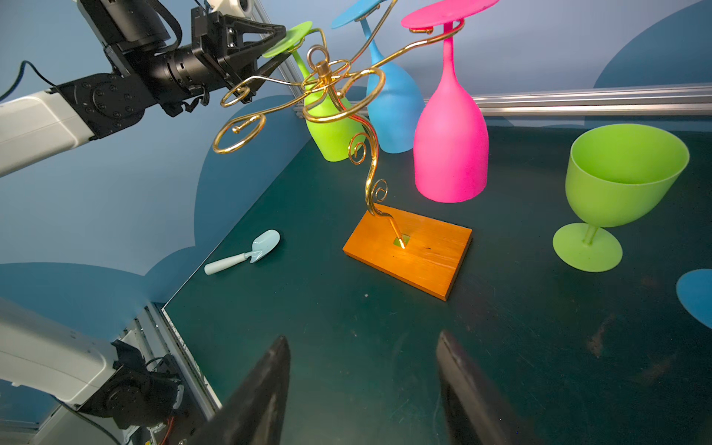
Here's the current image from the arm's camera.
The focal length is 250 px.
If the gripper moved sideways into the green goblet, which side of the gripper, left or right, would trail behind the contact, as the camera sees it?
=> left
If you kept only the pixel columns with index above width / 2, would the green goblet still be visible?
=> yes
